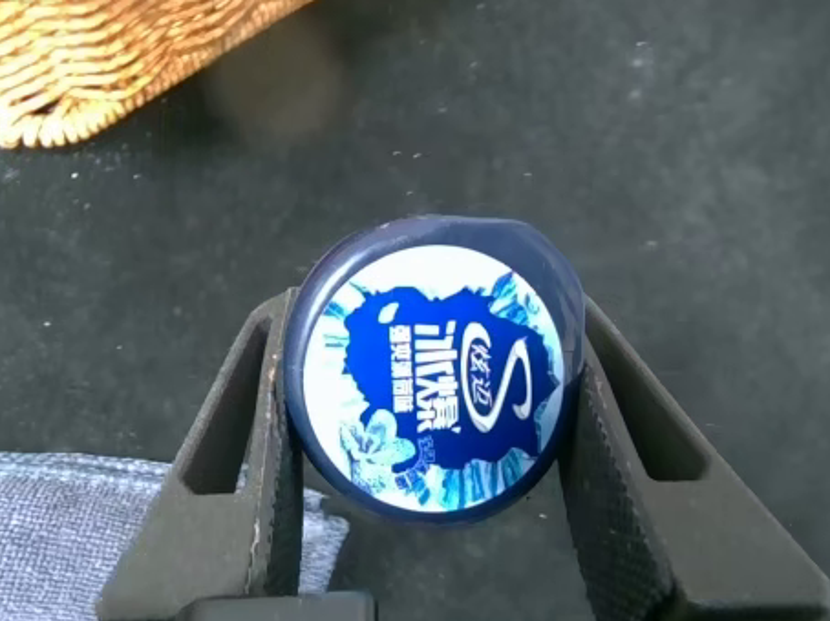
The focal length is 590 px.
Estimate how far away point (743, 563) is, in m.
0.065
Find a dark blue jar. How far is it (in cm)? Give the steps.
Pixel: (436, 347)
Edge pixels: (424, 518), (441, 218)
Apparent size = √((441 − 424)² + (518 − 218)²) = 300 px
Physical size ≈ 4.6 cm
Distance = focal length × physical size ÷ apparent size = 590 × 4.6 ÷ 300 = 9.0 cm
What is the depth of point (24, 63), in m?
0.137
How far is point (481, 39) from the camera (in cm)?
19.9
